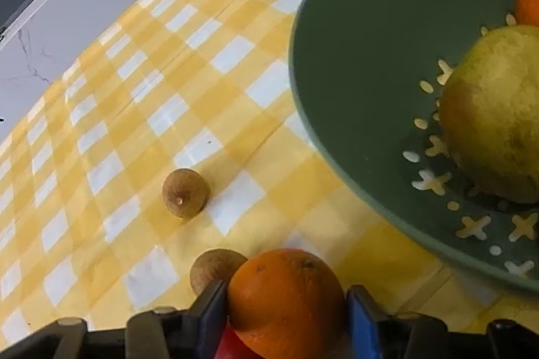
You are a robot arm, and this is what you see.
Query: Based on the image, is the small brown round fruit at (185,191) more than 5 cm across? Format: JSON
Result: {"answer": false}
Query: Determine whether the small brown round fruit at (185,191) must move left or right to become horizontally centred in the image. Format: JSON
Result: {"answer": "right"}
